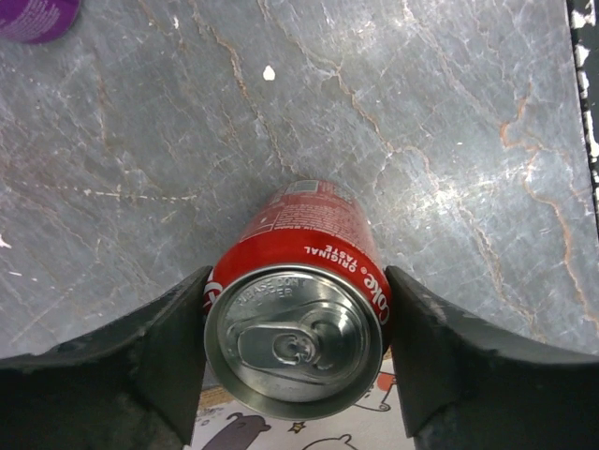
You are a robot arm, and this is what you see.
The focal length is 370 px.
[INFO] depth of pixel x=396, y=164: 20.4 cm.
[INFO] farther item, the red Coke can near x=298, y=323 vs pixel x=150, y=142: Pixel x=150, y=142.
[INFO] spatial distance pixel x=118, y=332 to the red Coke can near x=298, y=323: 4.6 cm.
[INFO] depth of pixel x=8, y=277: 24.1 cm.
